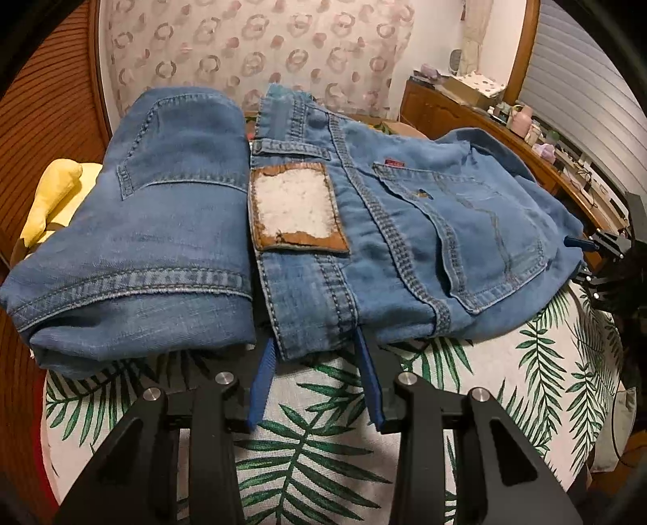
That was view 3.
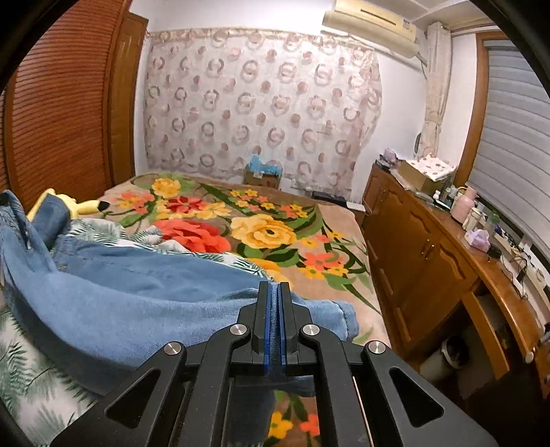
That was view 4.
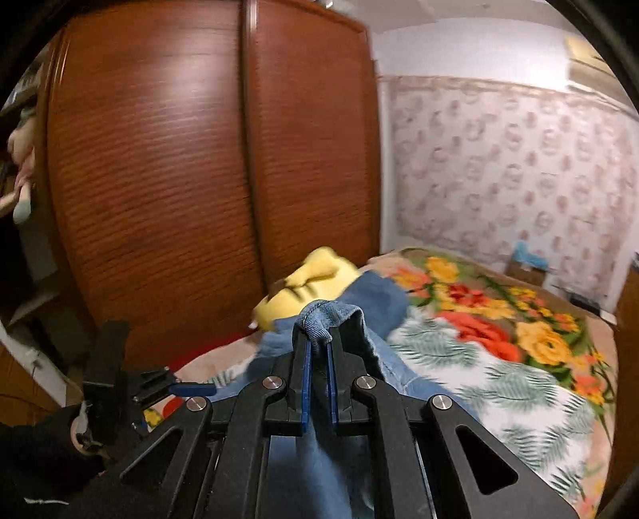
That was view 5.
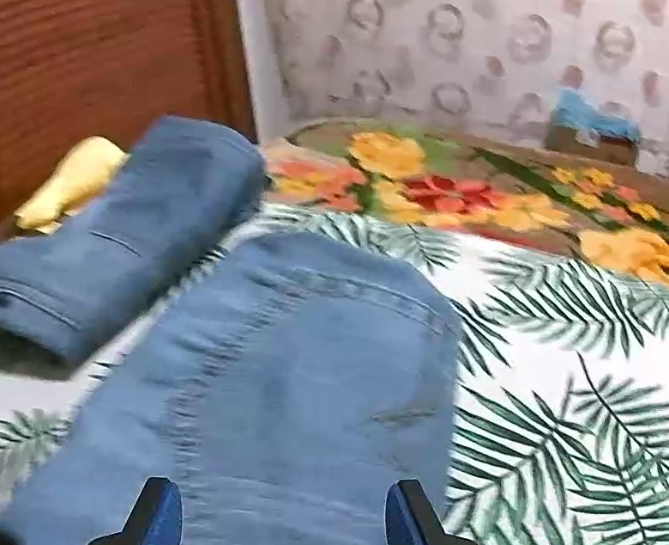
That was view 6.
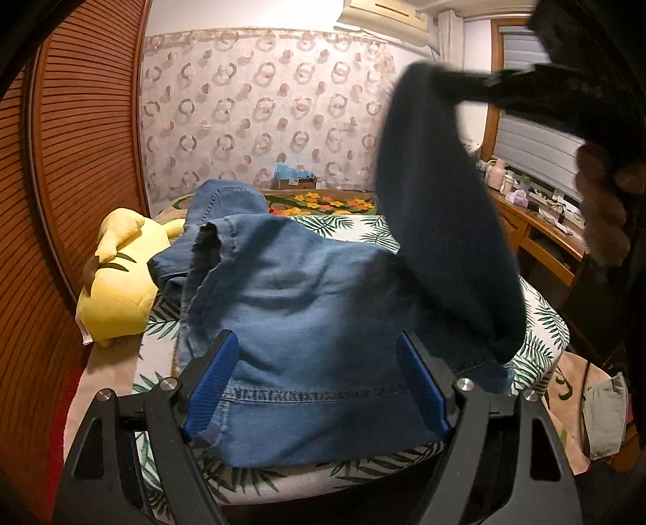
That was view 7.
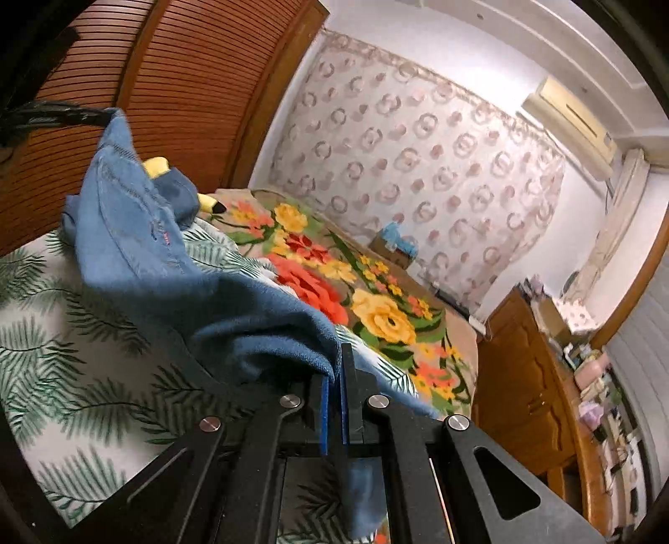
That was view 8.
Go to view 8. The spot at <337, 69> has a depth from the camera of 162 cm.
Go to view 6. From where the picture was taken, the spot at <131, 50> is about 105 cm away.
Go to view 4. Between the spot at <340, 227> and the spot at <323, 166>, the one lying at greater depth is the spot at <323, 166>.
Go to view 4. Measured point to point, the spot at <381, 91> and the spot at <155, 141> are 212 cm apart.
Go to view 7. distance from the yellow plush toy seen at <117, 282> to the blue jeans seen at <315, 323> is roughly 42 cm
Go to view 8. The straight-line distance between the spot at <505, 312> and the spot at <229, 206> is 192 cm.
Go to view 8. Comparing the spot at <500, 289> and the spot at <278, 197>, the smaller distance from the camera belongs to the spot at <278, 197>.
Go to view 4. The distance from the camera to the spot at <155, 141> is 184 cm.
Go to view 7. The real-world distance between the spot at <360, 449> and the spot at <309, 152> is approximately 211 cm.
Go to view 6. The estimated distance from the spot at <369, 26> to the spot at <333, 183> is 115 cm.
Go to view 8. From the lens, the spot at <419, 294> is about 136 cm away.
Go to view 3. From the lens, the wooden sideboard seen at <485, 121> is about 104 cm away.
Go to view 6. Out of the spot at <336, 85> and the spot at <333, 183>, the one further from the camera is the spot at <336, 85>.
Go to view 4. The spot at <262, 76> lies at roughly 153 cm from the camera.
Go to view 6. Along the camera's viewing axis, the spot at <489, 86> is 197 cm out.
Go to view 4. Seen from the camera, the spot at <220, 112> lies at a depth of 171 cm.
